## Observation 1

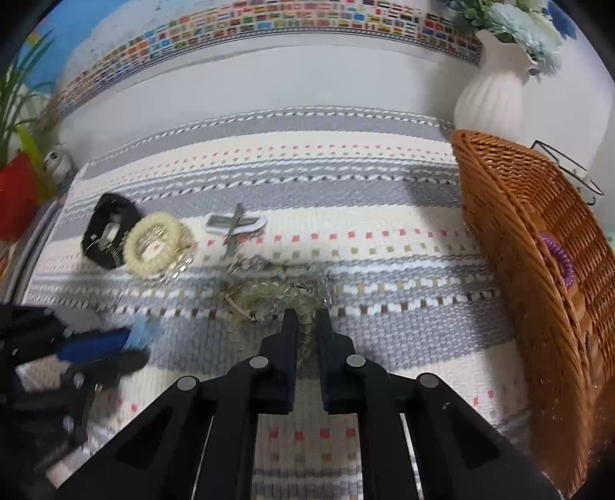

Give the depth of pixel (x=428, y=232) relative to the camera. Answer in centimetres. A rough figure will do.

The depth is 16 centimetres.

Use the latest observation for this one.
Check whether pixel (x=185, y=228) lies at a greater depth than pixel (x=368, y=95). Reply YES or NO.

NO

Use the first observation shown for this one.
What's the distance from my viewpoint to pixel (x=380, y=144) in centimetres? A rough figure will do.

Around 23 centimetres.

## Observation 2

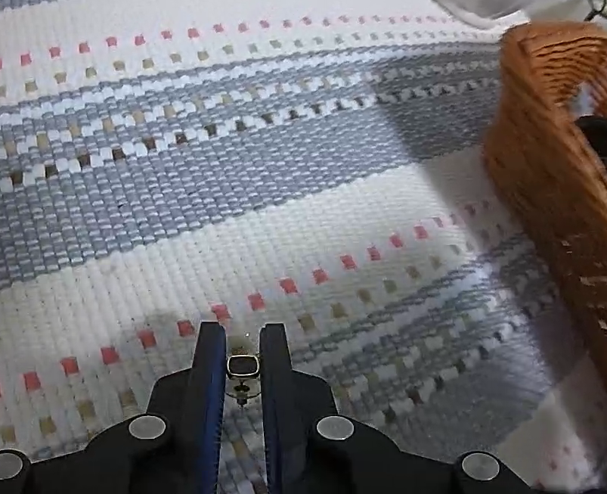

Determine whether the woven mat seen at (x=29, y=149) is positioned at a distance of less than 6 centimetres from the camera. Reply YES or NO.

NO

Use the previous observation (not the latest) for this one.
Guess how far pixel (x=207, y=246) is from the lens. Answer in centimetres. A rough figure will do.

I'd say 16 centimetres.

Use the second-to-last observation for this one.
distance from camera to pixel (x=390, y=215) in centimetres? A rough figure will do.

The depth is 17 centimetres.

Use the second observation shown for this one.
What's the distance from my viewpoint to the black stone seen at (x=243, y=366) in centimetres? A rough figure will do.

Close to 14 centimetres.

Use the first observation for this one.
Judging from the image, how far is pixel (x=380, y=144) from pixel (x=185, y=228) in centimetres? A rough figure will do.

My estimate is 21 centimetres.

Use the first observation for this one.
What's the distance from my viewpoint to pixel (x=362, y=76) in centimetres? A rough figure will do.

24 centimetres or so.

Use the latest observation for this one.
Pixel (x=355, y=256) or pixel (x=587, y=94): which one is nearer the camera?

Closer: pixel (x=355, y=256)

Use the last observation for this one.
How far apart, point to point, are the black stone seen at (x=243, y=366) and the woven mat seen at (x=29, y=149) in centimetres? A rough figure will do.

11 centimetres

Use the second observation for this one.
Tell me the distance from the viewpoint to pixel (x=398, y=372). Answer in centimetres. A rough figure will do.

It's roughly 16 centimetres from the lens.

